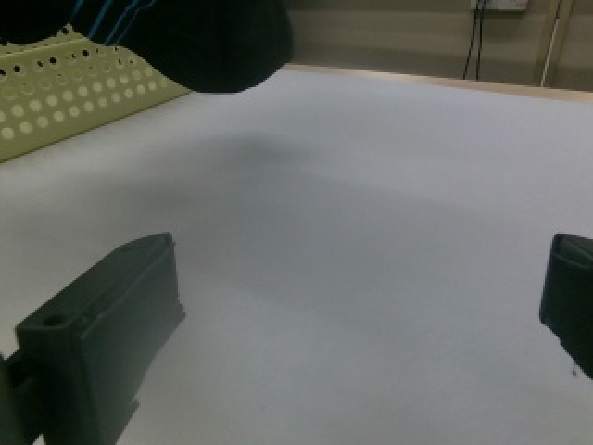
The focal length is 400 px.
lens-to-spot at pixel (492,106) distance: 0.372 metres.
lens-to-spot at pixel (330,262) distance: 0.215 metres.
lens-to-spot at pixel (460,271) distance: 0.198 metres.
lens-to-spot at pixel (395,223) distance: 0.238 metres.
lens-to-spot at pixel (236,190) distance: 0.289 metres.
lens-to-spot at pixel (438,152) distance: 0.307 metres.
the spot at pixel (410,214) camera depth: 0.244 metres.
